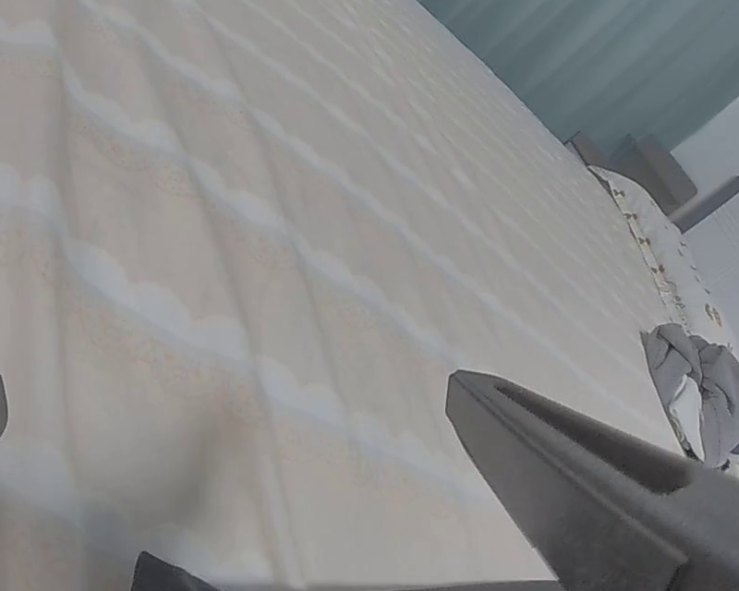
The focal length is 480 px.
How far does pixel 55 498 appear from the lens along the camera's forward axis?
0.371ft

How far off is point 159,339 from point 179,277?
0.028 meters

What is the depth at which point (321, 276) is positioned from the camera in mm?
245

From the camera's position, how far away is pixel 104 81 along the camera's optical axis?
185 millimetres

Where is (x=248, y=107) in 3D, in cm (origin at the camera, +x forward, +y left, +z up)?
(26.5, 6.9, 11.1)

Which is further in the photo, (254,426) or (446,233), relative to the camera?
(446,233)

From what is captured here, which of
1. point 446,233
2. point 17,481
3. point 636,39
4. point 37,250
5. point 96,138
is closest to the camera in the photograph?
point 17,481

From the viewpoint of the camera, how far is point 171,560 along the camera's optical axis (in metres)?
0.133

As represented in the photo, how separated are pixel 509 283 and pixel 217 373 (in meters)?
0.324

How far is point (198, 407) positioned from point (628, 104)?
193.9 centimetres

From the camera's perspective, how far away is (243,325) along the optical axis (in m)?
0.191

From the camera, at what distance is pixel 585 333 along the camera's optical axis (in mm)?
551

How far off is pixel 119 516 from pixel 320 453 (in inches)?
3.35

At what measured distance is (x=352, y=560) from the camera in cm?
18.6

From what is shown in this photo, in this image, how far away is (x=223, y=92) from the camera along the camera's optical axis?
25.1 cm

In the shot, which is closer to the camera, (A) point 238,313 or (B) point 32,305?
(B) point 32,305

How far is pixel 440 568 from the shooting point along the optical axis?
0.724ft

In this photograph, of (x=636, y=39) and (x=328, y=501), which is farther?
(x=636, y=39)

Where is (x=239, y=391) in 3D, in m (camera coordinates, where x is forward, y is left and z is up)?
(0.177, 0.046, -0.037)

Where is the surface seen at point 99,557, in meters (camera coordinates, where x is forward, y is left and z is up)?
(0.117, 0.067, -0.077)

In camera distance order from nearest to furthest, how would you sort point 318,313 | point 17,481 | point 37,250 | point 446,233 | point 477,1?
point 17,481 → point 37,250 → point 318,313 → point 446,233 → point 477,1

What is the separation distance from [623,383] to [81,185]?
0.610 m

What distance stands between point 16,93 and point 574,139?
1.957 metres
